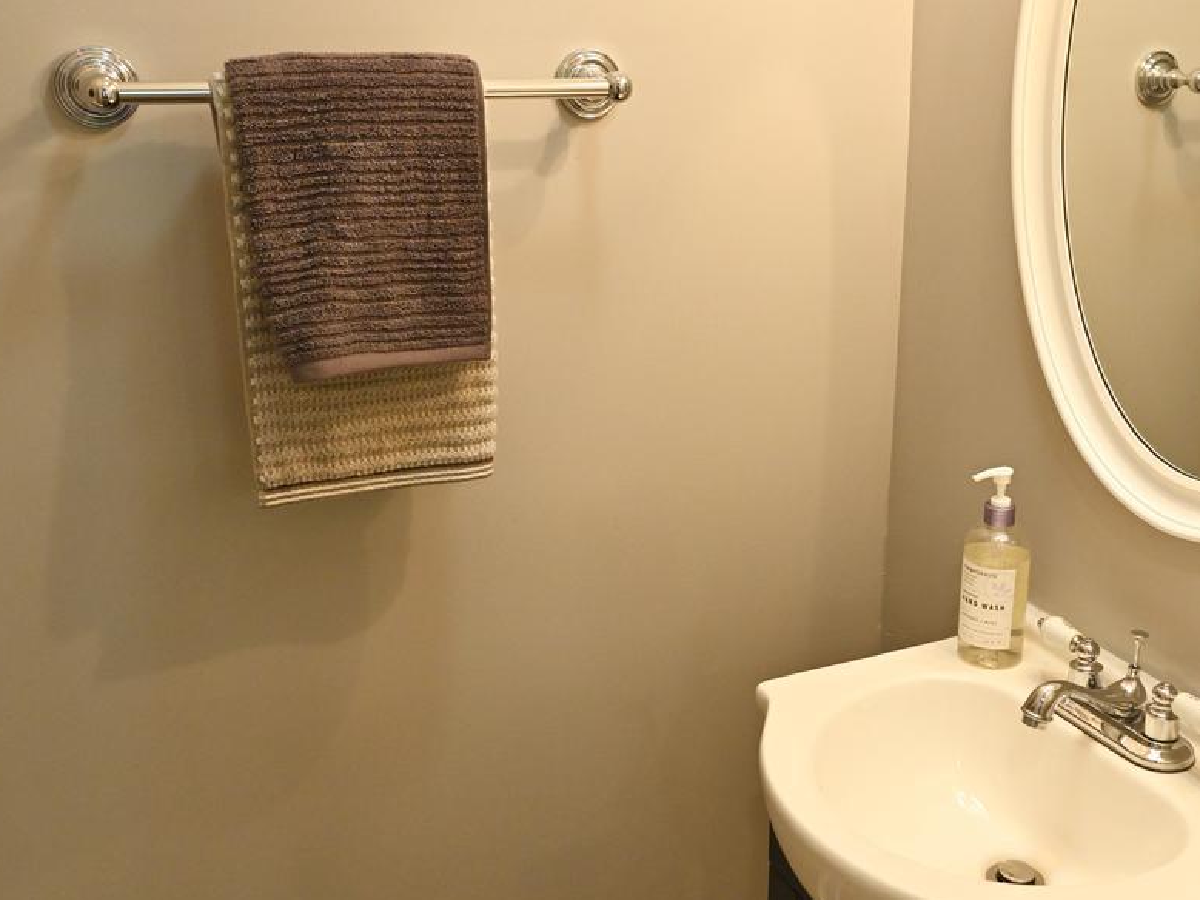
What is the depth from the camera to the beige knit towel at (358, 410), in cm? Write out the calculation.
Edges: (223, 79), (267, 508)
Actual size across the view ≈ 40.3 cm
Size in the image = √((267 − 223)² + (508 − 79)²) = 431 px
Focal length ≈ 1320 px
Distance from the camera = focal length × actual size / size in the image = 1320 × 40.3 / 431 = 123.4 cm
